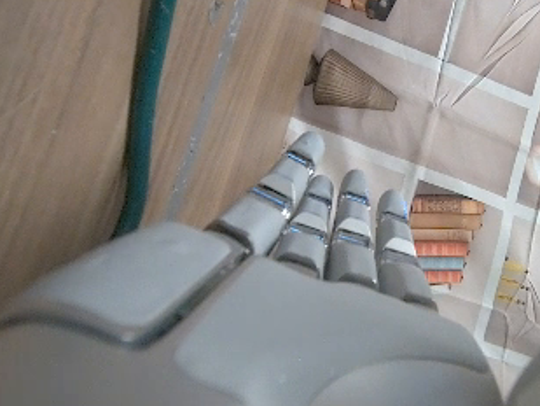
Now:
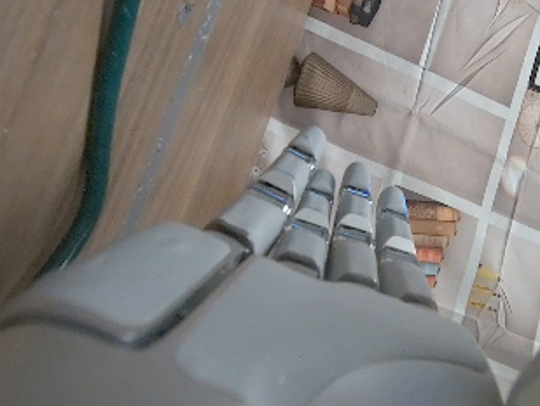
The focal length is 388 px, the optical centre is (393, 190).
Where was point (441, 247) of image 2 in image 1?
[466, 241]
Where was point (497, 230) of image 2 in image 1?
[522, 221]
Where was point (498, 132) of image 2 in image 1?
[521, 121]
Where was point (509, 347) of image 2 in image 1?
[539, 340]
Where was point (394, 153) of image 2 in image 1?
[415, 147]
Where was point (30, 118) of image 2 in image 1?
[76, 118]
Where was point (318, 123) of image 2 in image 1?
[338, 120]
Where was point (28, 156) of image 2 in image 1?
[75, 157]
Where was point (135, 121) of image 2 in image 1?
[170, 121]
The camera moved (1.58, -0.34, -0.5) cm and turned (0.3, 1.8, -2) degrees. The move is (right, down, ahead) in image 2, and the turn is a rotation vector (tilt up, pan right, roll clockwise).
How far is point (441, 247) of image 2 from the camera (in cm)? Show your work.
Match in image 1: (466, 241)
Lens distortion: small
Without the rotation = (466, 241) rotated by (-0.3, -1.8, 2) degrees = (452, 245)
Disparity in x = 452 - 441 = 11 px
Pixels from centre = 452 - 393 = 59 px
Depth = (focal length * move right - pixels from centre * move ahead) / disparity = (388 * 1.58 - 59 * (-0.5)) / 11 = (613.04 - (-29.5)) / 11 = 642.54 / 11 = 58.4 cm
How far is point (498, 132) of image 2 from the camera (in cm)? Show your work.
Match in image 1: (521, 121)
Lens distortion: small, but non-square pixels can throw off triangulation
Estimated depth ≈ 60.1 cm
